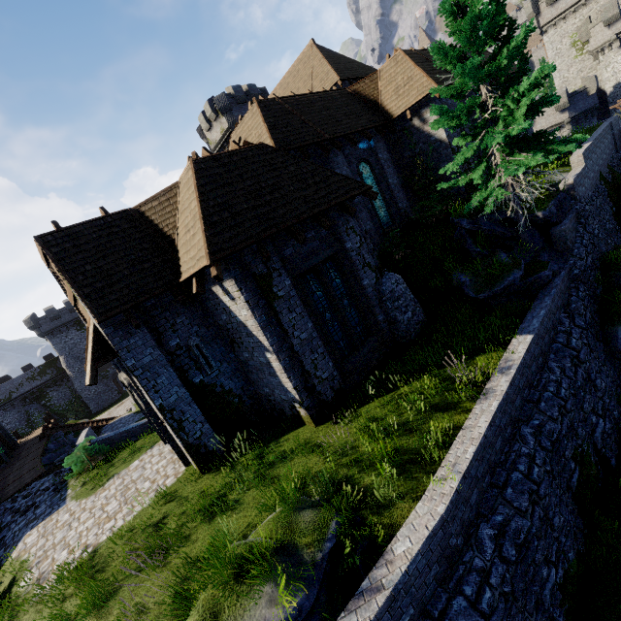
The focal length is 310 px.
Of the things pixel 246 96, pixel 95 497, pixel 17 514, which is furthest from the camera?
pixel 246 96

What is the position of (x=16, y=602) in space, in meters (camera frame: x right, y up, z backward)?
(-8.89, -8.80, -9.38)

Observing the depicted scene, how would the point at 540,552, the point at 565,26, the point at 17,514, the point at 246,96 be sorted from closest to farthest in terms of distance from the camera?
the point at 540,552
the point at 17,514
the point at 246,96
the point at 565,26

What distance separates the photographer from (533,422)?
780 centimetres

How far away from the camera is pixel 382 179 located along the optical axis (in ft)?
58.5

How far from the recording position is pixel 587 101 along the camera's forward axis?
37562mm

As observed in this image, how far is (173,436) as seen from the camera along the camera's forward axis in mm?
10602

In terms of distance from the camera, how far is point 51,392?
48344 millimetres

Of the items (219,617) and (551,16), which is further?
(551,16)

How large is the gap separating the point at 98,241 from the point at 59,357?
49.9m

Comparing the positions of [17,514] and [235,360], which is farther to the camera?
[17,514]

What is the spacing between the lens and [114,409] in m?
43.0

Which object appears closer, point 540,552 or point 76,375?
point 540,552

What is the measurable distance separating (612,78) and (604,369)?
160 ft

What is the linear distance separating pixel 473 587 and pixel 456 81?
51.1 feet

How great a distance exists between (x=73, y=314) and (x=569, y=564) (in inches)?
2334

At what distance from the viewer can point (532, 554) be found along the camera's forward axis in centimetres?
611

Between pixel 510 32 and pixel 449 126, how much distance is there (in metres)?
3.10

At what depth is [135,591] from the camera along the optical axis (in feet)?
24.1

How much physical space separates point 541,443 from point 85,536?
46.0ft

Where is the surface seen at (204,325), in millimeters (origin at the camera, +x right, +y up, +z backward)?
(-3751, -531, -10961)

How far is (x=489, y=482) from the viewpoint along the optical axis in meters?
6.76

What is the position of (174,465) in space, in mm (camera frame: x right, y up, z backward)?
(-5217, -5923, -11883)
